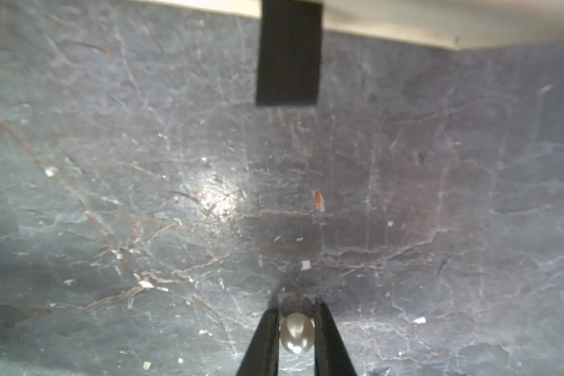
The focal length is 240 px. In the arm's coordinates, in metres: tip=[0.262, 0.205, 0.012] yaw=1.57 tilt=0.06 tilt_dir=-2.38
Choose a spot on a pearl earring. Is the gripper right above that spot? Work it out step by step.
Pearl earring: pixel (297, 332)
Going straight down, the gripper lands at: (294, 329)
Gap right in the image ≈ 0.001 m
Gap up in the image ≈ 0.001 m
Image right, in the arm's axes = (cos(yaw), sin(yaw)) = (cos(1.57), sin(1.57)) = (0.001, 1.000)
Image up, in the arm's axes = (-sin(yaw), cos(yaw)) = (-1.000, 0.001)
Move = gap right × image right + gap up × image up = 0.001 × (0.001, 1.000) + 0.001 × (-1.000, 0.001) = (-0.001, 0.001) m
New position = tip + move = (0.262, 0.205) + (-0.001, 0.001) = (0.261, 0.206) m
Length of the move = √((-0.001)² + 0.001²) = 0.001 m
Lined up (within 0.02 m)? 0.001 < 0.02, so yes
